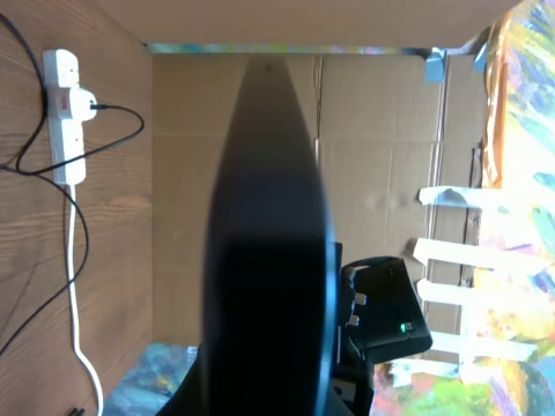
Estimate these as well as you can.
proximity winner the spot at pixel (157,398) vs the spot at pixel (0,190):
The spot at pixel (0,190)
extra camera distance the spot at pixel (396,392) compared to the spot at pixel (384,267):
80 centimeters
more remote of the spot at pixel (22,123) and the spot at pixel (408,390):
The spot at pixel (408,390)
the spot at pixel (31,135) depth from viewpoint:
51 centimeters
